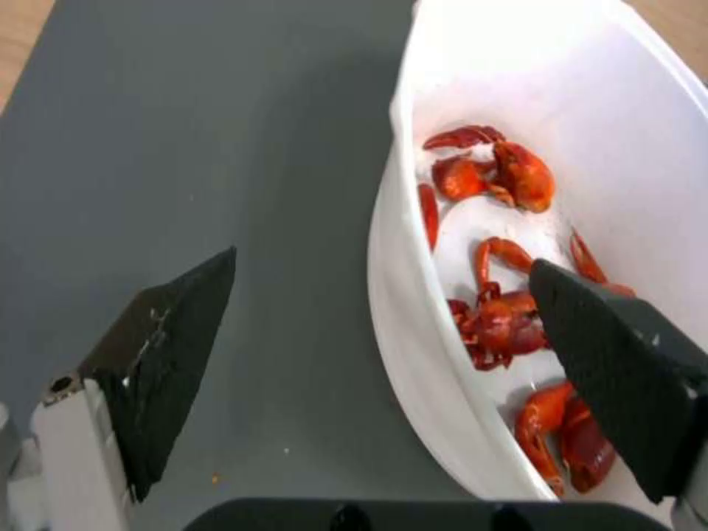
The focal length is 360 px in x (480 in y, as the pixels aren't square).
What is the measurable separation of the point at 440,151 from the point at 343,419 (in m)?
0.150

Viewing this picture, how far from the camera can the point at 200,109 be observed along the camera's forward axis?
22.5 centimetres

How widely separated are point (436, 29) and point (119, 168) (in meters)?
0.179

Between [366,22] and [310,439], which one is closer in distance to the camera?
[310,439]

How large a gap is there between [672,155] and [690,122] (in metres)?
0.016

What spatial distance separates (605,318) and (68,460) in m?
0.115

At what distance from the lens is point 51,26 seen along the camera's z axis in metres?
0.206

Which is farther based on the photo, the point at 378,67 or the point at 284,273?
the point at 378,67

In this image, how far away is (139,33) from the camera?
0.224 metres

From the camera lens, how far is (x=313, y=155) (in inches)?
9.61

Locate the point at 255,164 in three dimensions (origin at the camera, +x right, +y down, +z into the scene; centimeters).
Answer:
(-6.3, -4.9, 22.8)

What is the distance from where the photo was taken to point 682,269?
0.734 ft

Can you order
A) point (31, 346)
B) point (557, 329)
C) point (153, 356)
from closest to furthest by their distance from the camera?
point (153, 356)
point (557, 329)
point (31, 346)

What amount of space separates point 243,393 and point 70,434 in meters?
0.130

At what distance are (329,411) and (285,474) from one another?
33 millimetres

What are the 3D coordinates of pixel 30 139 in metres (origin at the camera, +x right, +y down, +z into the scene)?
(-0.171, -0.050, 0.186)

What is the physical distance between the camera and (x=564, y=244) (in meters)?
0.267

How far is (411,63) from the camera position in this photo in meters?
0.156

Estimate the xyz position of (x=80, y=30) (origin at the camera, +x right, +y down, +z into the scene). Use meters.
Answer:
(-0.164, -0.106, 0.211)

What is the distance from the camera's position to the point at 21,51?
19.7cm

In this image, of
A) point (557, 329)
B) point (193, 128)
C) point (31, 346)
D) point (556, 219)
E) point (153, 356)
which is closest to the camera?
point (153, 356)

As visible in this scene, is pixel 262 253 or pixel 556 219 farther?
pixel 556 219

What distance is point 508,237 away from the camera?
0.826 feet
